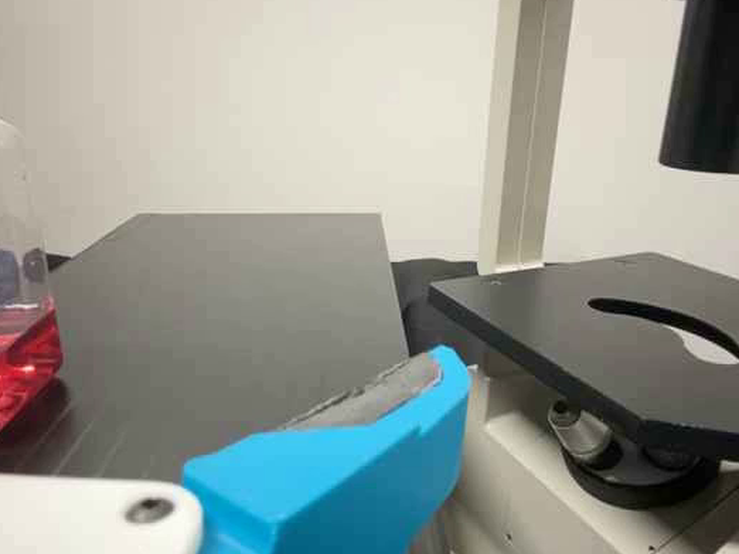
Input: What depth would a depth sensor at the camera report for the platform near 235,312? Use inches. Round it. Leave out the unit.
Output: 15
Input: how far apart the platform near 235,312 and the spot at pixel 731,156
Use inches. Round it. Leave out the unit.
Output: 11
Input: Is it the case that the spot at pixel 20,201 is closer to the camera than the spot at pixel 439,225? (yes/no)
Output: Yes.
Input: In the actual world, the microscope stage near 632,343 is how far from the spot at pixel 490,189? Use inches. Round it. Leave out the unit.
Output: 6
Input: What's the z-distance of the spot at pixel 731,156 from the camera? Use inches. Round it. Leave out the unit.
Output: 10
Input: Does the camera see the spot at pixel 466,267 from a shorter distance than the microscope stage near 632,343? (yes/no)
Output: No.
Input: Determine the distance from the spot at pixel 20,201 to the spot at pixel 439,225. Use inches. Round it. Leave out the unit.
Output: 32
